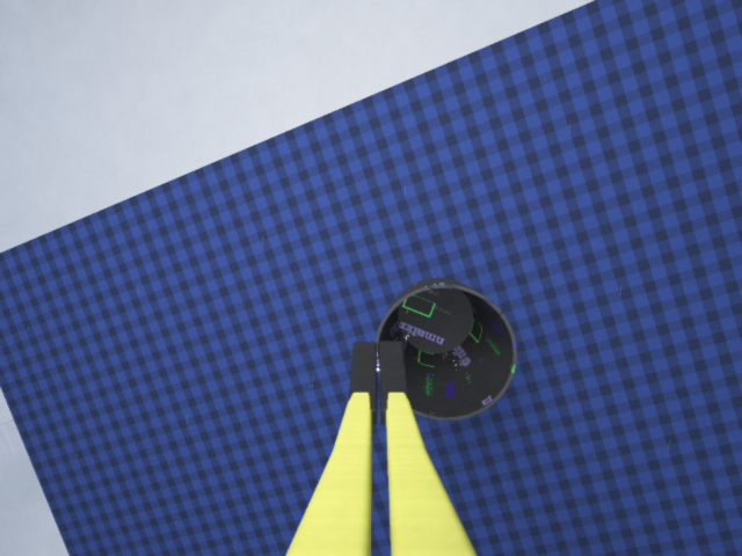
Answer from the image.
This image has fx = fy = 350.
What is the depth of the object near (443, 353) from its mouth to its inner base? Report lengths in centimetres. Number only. 11.2
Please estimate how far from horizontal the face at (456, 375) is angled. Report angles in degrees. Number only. 86
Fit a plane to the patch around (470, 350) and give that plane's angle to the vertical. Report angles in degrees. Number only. 6
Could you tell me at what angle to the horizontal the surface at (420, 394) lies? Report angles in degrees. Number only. 89
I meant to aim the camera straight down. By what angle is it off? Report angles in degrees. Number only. 9
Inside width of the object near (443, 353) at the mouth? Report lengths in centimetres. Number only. 8.5
